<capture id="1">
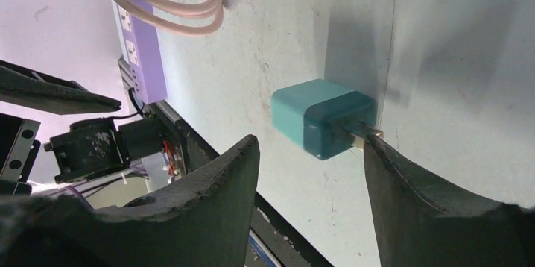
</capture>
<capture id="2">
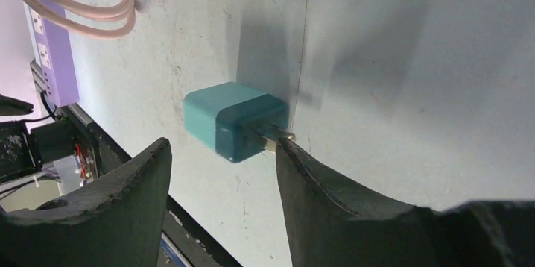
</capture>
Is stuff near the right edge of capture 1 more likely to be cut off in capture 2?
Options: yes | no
no
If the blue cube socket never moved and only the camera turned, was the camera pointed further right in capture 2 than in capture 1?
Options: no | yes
yes
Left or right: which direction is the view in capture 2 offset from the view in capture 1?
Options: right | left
right
